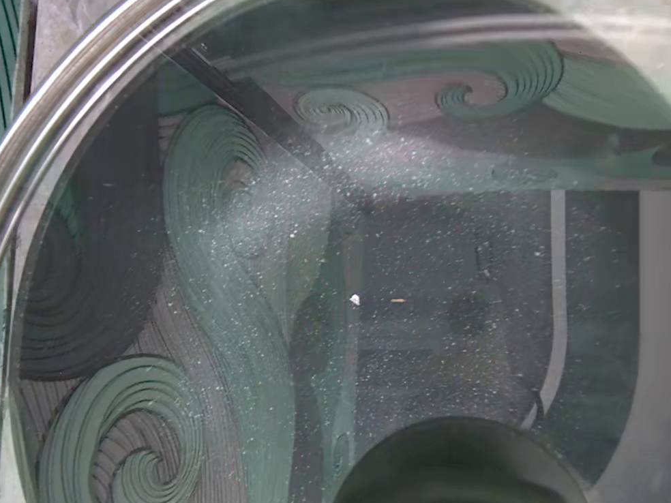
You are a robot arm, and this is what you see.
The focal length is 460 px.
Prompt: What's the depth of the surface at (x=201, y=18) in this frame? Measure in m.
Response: The depth of the surface at (x=201, y=18) is 0.162m.

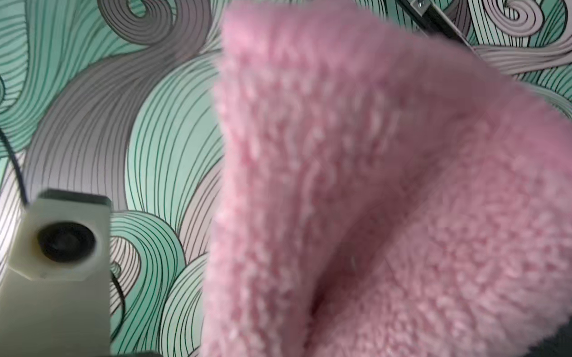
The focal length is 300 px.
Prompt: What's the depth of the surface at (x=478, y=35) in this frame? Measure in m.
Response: The depth of the surface at (x=478, y=35) is 0.500m.

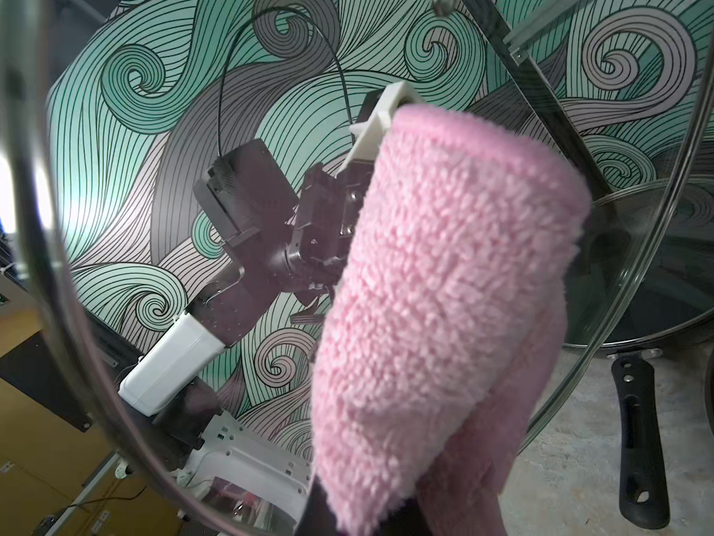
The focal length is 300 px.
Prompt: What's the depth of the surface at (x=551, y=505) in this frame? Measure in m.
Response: The depth of the surface at (x=551, y=505) is 0.370m.

